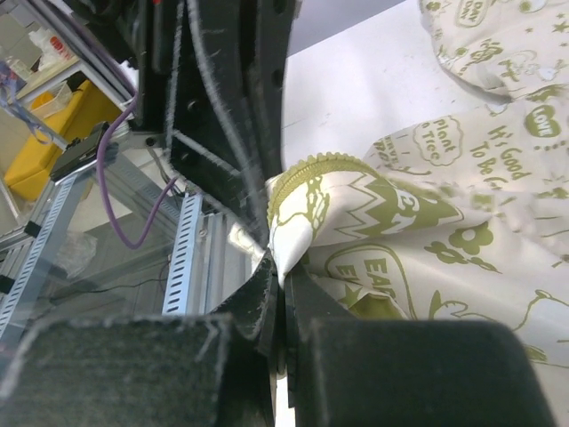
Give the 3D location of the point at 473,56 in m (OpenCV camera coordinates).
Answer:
(0.219, -0.187, 0.401)

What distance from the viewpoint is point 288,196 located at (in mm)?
130

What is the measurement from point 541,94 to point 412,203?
0.780 feet

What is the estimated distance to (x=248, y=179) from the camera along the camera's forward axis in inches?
6.28

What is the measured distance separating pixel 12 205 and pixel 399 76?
8.230 ft

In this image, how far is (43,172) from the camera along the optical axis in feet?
6.968

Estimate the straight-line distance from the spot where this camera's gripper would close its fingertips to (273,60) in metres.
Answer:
0.094

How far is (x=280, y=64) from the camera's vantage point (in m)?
0.169

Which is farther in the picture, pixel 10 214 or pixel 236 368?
pixel 10 214

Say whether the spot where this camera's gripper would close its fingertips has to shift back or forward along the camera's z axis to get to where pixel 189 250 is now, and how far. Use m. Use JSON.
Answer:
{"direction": "forward", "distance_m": 0.318}

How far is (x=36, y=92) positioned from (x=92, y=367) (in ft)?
7.482

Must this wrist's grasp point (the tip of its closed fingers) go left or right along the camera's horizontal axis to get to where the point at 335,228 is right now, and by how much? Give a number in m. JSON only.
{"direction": "right", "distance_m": 0.020}

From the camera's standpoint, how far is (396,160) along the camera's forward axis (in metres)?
0.327

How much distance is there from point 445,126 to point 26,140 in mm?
2887

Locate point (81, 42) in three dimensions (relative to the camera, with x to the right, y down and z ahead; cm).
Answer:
(-39.7, -33.7, 66.3)

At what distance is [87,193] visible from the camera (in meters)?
0.787

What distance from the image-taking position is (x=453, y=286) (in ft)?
0.471

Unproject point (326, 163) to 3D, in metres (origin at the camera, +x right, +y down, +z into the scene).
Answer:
(0.016, -0.021, 0.139)

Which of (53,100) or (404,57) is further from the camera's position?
(53,100)

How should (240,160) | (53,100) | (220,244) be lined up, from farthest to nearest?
1. (53,100)
2. (220,244)
3. (240,160)

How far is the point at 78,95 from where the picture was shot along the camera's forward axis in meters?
2.527

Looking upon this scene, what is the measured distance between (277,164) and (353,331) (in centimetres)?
13.5

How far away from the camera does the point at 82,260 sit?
27.55 inches

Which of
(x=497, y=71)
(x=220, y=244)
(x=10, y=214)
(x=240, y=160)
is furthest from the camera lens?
(x=10, y=214)

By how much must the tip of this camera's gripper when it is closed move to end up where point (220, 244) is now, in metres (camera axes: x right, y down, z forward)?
(-0.083, 0.019, 0.299)

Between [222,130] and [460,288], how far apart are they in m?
0.131

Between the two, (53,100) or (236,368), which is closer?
(236,368)
